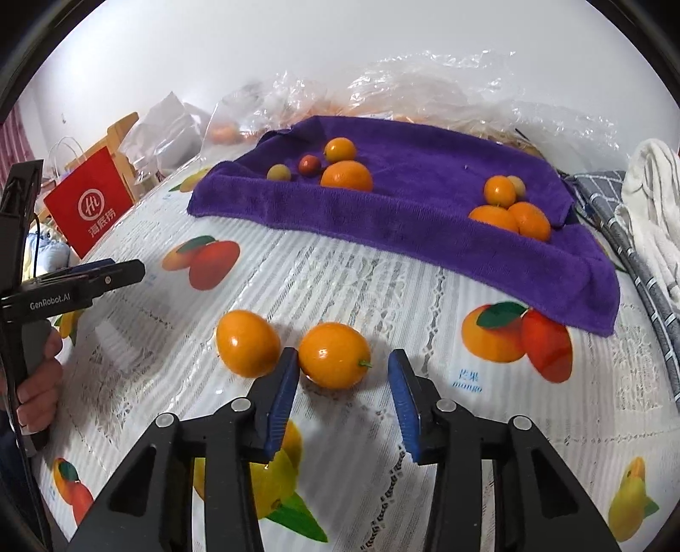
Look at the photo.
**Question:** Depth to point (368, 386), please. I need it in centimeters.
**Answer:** 12.3

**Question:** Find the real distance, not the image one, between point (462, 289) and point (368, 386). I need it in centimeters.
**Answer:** 8.7

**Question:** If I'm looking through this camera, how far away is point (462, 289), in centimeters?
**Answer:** 15.7

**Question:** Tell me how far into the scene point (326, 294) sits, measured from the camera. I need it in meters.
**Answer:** 0.162

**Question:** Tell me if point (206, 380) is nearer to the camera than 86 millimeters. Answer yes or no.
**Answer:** no

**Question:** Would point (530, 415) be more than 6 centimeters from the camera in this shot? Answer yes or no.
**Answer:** yes

